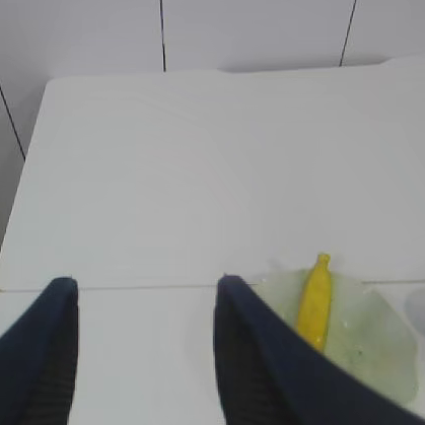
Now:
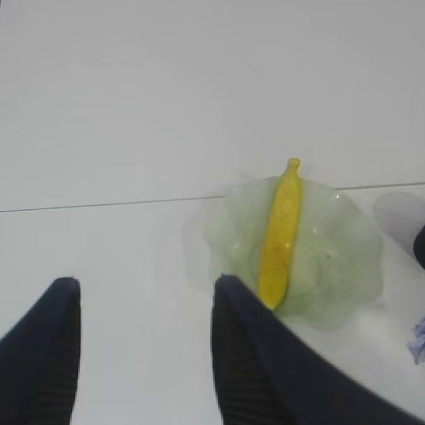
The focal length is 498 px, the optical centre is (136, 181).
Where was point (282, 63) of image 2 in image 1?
[310, 154]
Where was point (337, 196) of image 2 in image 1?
[368, 291]
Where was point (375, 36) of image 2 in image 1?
[401, 130]
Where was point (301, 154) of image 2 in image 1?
[331, 248]
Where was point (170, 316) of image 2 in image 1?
[199, 410]
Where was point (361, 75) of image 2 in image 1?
[388, 168]
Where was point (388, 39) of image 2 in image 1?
[415, 133]
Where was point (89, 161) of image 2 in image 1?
[122, 244]
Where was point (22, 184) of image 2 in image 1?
[57, 263]
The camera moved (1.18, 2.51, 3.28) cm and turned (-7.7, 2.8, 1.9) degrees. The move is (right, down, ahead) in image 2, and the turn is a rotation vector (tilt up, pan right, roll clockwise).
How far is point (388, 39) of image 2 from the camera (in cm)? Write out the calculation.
In image 1: (415, 133)
Lens distortion: small
Without the rotation = (415, 133) rotated by (7.7, -2.8, -1.9) degrees = (387, 57)
Shift in y = 57 − 39 = 18 px
Pixels from centre = 57 − 181 = -124 px
Depth = (focal length × move down − pixels from centre × move ahead) ÷ shift = (498 × 2.51 − (-124) × 3.28) ÷ 18 = (1249.98 − (-406.72)) ÷ 18 = 1656.7 ÷ 18 = 92.0 cm
